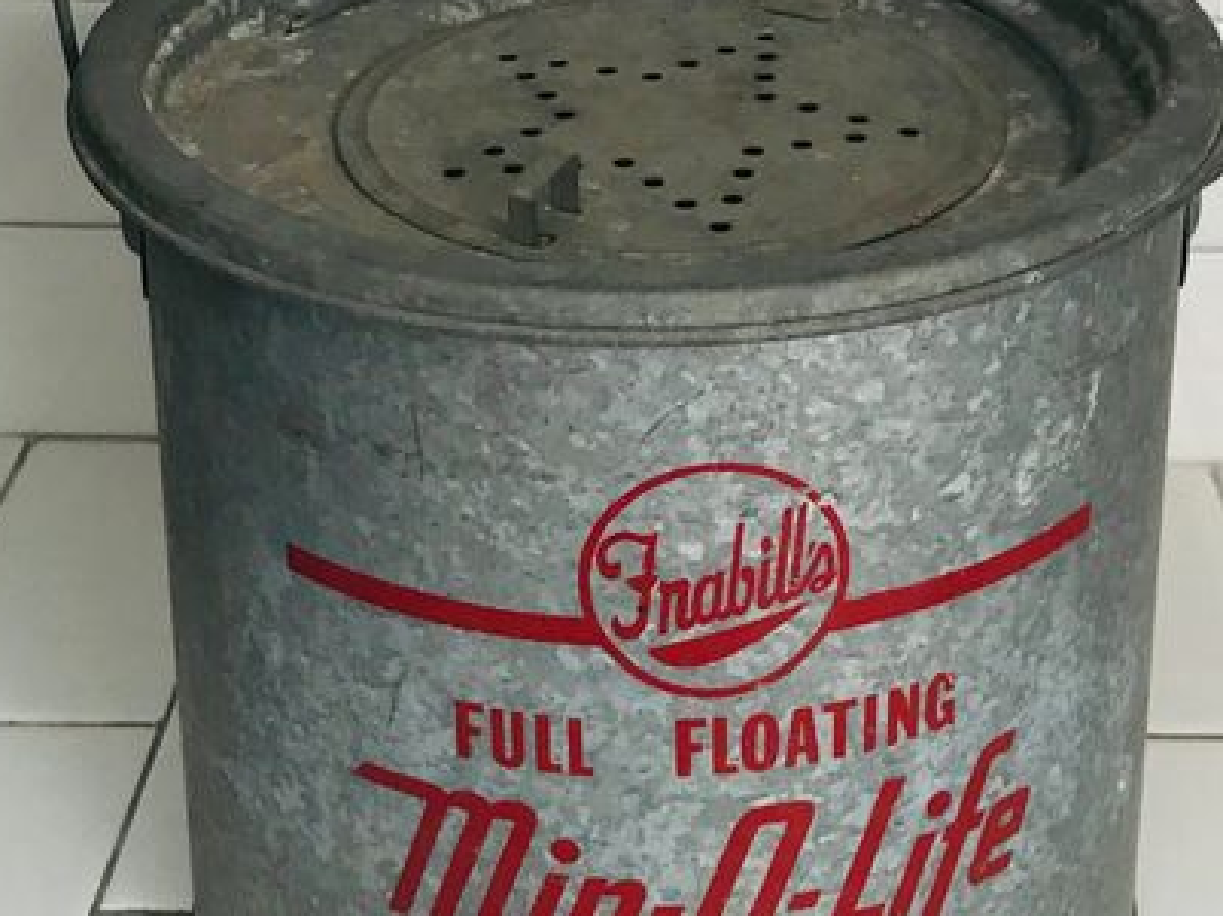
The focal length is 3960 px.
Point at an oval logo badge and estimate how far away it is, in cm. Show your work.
Location: (713, 576)
Edges: (582, 610), (844, 543)
Apparent size = √((844 - 582)² + (610 - 543)²) = 270 px
Real size ≈ 5.3 cm
Distance = focal length × real size / apparent size = 3960 × 5.3 / 270 = 77.7 cm
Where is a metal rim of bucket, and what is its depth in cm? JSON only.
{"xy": [728, 284], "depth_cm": 74.4}
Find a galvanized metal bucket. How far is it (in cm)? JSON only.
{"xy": [664, 515], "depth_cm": 77.1}
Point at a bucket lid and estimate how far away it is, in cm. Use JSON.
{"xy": [646, 95], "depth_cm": 87.1}
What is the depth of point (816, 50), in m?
0.895
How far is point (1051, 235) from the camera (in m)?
0.763
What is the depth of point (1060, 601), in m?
0.822
